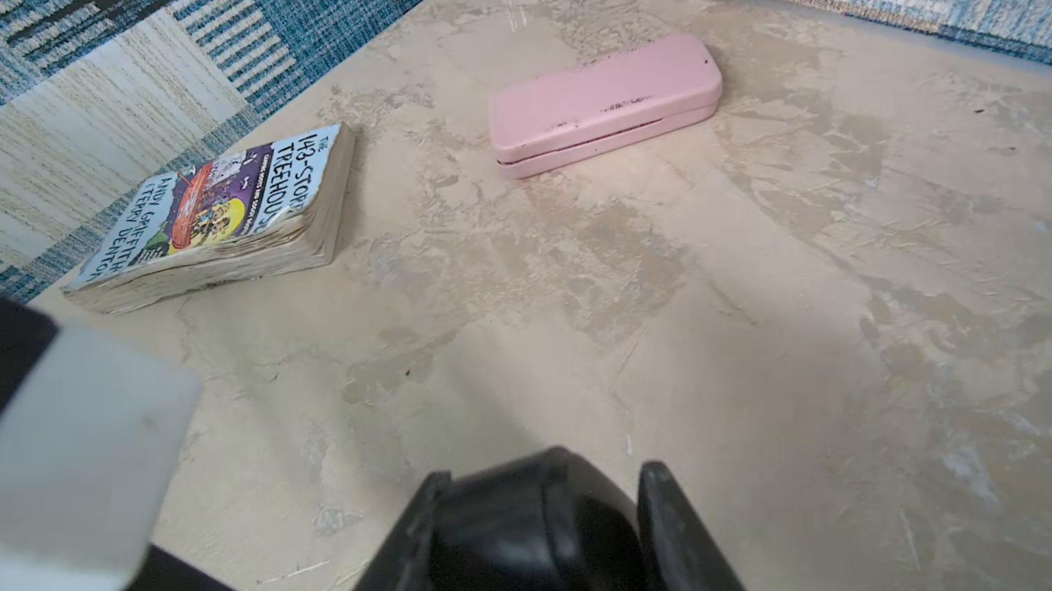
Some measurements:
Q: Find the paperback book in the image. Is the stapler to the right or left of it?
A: right
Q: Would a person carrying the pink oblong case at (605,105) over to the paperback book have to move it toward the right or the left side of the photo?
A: left
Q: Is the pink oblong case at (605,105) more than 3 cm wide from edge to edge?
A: yes
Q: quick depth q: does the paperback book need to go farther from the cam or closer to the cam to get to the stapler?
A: closer
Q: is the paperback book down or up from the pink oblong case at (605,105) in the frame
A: down
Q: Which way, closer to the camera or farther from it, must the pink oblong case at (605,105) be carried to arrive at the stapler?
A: closer
